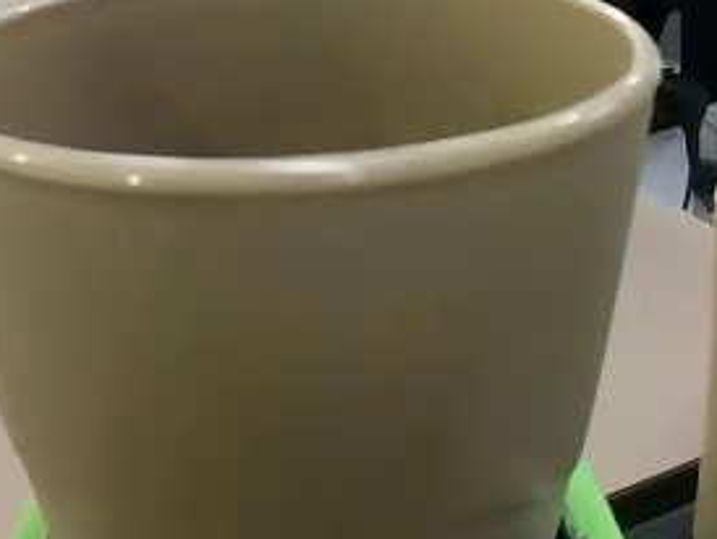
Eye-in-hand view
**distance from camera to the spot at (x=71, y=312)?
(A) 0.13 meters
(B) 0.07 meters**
B

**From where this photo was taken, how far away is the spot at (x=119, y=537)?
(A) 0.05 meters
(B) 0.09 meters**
B

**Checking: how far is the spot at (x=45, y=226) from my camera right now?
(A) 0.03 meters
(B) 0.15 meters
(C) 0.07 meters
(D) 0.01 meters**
C

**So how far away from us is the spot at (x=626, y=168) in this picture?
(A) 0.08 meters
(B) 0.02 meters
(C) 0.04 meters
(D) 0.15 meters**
A

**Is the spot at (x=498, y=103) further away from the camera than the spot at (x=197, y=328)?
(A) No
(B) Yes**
B

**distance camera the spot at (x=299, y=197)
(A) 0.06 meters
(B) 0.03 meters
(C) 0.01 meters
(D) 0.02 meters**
A

